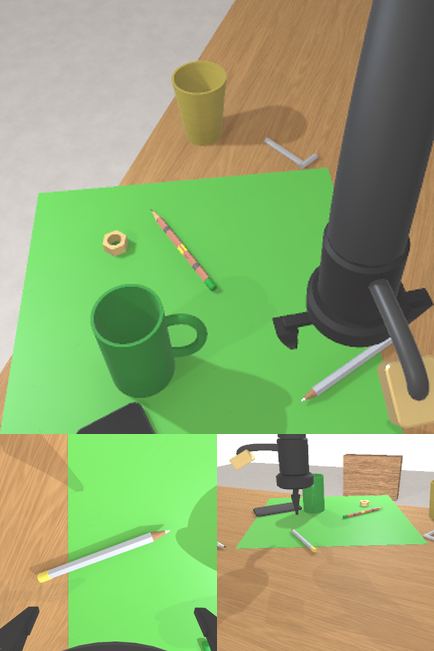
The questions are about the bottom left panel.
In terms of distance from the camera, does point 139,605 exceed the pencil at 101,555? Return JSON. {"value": true}
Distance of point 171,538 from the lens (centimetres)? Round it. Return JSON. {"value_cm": 19}
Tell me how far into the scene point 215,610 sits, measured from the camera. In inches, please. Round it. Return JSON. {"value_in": 9}
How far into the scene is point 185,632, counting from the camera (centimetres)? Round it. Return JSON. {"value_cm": 24}
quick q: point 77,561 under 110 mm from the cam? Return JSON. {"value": false}
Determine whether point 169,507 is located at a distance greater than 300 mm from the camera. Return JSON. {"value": false}
